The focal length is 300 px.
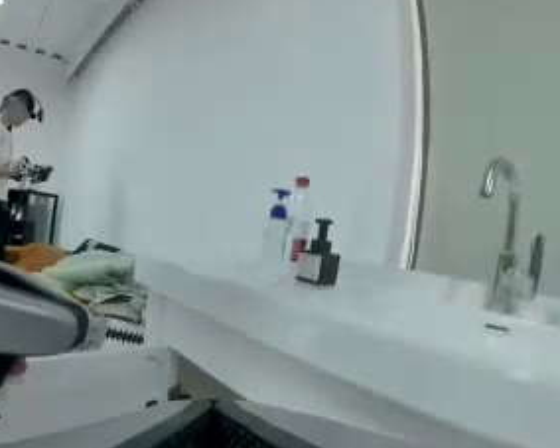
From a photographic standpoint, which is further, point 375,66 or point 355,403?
point 375,66

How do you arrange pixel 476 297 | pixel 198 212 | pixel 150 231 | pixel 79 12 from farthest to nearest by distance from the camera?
pixel 79 12 > pixel 150 231 > pixel 198 212 > pixel 476 297

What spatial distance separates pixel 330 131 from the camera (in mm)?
897

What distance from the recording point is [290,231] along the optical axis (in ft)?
1.785

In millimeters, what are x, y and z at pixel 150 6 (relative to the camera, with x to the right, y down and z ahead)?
(-977, -1834, 2029)

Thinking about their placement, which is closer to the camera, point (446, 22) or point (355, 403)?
point (355, 403)

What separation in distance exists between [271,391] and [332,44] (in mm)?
1015

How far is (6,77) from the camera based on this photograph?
2500 millimetres

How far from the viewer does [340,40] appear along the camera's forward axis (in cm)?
91.4

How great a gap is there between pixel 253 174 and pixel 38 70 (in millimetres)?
3769

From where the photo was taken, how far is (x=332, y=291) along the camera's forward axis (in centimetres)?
57.1

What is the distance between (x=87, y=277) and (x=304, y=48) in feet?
3.577

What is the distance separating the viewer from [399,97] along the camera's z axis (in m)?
0.775

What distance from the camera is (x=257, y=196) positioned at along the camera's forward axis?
104.4 centimetres

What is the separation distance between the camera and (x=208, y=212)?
120.0cm

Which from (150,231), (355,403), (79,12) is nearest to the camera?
(355,403)

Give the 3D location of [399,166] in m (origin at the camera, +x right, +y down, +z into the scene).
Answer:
(0.305, -0.145, 0.756)

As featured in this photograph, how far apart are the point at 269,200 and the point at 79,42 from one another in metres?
3.506

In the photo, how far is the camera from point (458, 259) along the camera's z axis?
77.5 centimetres

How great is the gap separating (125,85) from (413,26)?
2.068 m

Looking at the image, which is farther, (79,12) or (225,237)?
(79,12)

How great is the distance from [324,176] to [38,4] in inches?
132.65

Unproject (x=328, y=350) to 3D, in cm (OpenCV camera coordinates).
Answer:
(4.6, 11.2, 25.7)
